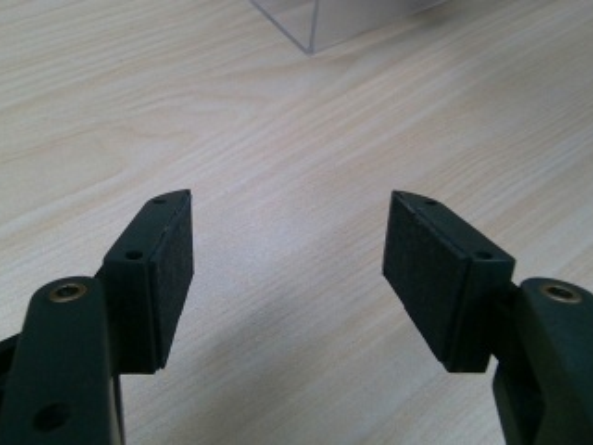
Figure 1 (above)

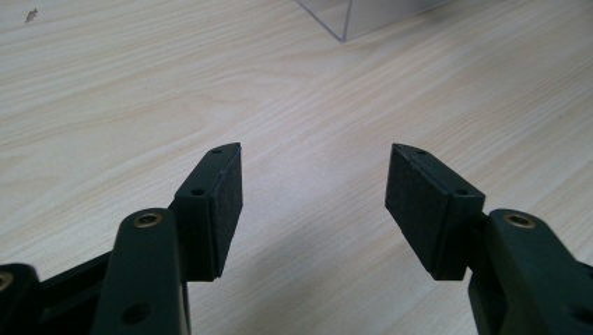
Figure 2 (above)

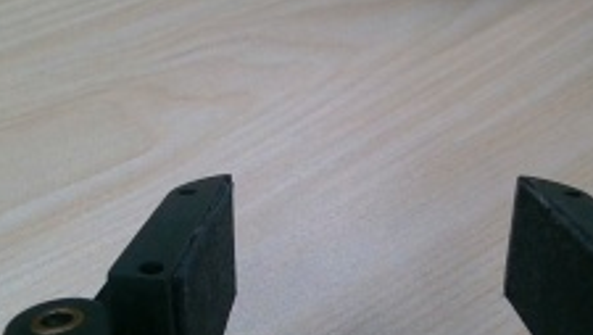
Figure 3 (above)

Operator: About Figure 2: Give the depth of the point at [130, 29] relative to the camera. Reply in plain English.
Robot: The distance from the camera to the point at [130, 29] comes out to 0.204 metres.
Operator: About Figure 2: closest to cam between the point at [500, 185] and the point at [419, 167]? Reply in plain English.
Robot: Between the point at [500, 185] and the point at [419, 167], the lens is nearest to the point at [419, 167].
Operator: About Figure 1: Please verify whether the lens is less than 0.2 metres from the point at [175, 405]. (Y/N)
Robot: Y.
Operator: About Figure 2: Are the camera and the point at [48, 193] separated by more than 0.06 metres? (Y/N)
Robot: Y.
